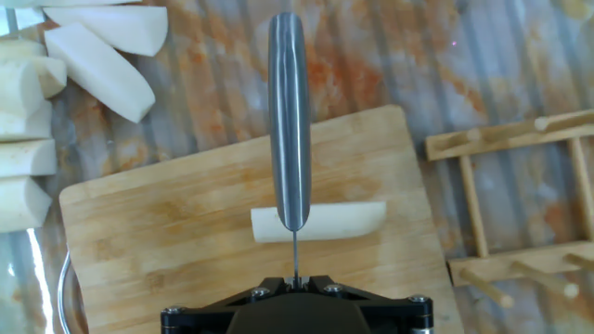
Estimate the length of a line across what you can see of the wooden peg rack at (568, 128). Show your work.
Physical span ≈ 12.2 cm
Edge pixels: (509, 125), (532, 280)
Span in pixels = √((532 - 509)² + (280 - 125)²) = 157 px
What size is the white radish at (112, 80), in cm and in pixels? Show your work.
Physical span ≈ 12.0 cm
Edge pixels: (52, 30), (148, 110)
Span in pixels = √((148 - 52)² + (110 - 30)²) = 125 px
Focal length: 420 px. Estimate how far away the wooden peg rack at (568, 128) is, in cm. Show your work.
Depth = focal length · physical span / span in pixels = 420 · 12.2 / 157 = 32.6 cm
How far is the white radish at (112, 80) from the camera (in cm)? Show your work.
Depth = focal length · physical span / span in pixels = 420 · 12.0 / 125 = 40.3 cm
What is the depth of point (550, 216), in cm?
37.5
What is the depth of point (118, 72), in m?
0.399
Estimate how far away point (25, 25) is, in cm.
43.8
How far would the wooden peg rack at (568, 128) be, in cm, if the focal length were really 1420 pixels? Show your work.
Depth = focal length · physical span / span in pixels = 1420 · 12.2 / 157 = 110.3 cm
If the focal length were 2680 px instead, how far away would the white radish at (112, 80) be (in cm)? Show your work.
Depth = focal length · physical span / span in pixels = 2680 · 12.0 / 125 = 257.3 cm
